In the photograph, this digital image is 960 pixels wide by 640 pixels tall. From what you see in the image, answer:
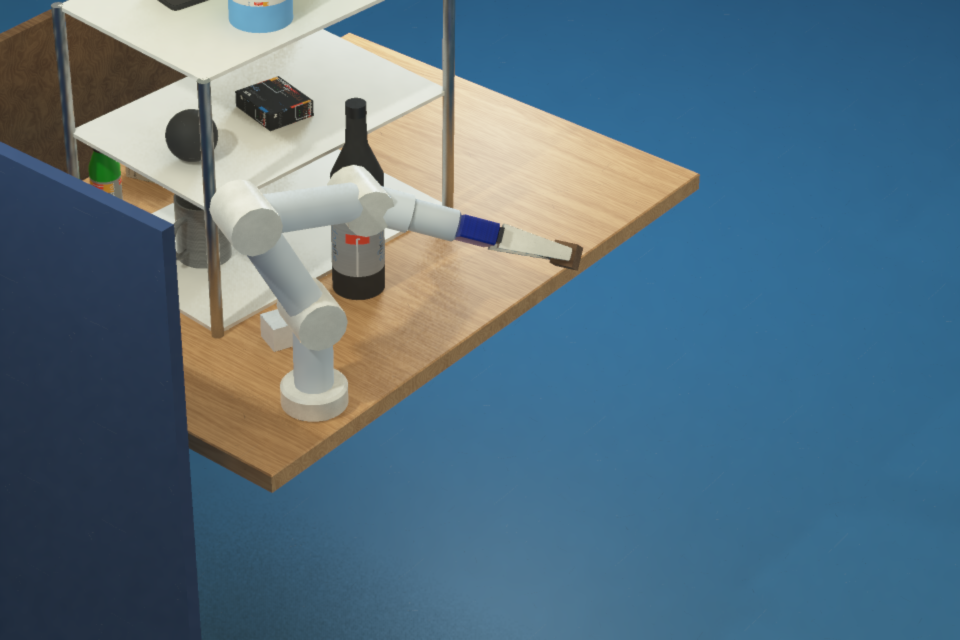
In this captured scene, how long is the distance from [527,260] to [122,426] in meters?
0.800

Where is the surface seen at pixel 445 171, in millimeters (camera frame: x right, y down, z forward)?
(-51, -221, 3751)

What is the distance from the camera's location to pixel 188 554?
3.157 m

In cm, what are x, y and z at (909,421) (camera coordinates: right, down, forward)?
(78.5, 18.5, 460.4)

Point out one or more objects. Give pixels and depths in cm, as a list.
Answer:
- block (275, 331): 346.6 cm
- ball (186, 135): 345.4 cm

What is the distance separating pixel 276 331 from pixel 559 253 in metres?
0.405

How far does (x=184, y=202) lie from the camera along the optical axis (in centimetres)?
365.5

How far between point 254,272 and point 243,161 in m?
0.201

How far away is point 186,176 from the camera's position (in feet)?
11.390

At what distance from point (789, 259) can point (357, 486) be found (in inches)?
44.02

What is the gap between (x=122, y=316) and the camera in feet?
9.851

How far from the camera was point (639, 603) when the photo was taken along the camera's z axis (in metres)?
4.180

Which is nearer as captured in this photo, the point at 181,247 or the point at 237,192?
the point at 237,192

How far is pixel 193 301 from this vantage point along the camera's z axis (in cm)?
357.4

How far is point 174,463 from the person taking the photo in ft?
10.079

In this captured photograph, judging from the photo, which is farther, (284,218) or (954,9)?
(954,9)

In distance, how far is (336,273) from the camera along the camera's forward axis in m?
3.585

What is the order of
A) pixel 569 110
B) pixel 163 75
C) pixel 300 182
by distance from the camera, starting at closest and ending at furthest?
pixel 300 182 → pixel 163 75 → pixel 569 110
